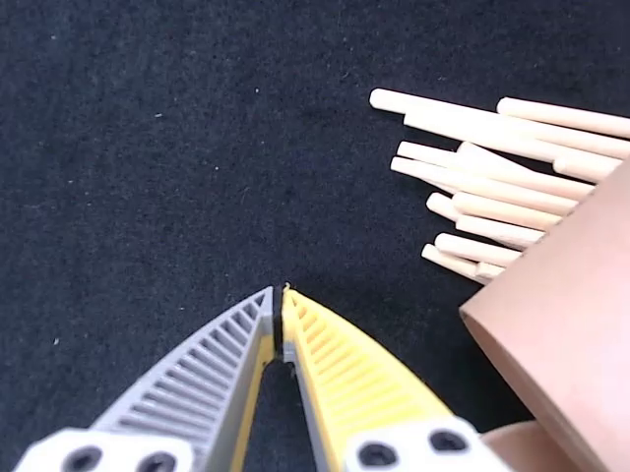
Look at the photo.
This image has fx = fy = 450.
Operator: what depth is point [155, 85] at
Give it in millimeters. No need to be exact. Digits only.
Robot: 137
Operator: what depth is point [71, 234] at
Give it in millimeters. No need to be exact. Digits only.
Robot: 133
Operator: what depth is point [160, 424] at
Give it in millimeters. No need to be exact. Digits only.
Robot: 77
Operator: what depth is point [256, 201] at
Give it in millimeters. No need to be exact. Digits only.
Robot: 135
Operator: what depth is point [239, 152] at
Give it in millimeters. No need to be exact. Digits only.
Robot: 136
Operator: what depth is point [233, 275] at
Give it in millimeters. No need to be exact. Digits only.
Robot: 133
Operator: How far is point [343, 76] from where the picture was taken, in millimeters? No need to be exact. Digits only.
Robot: 139
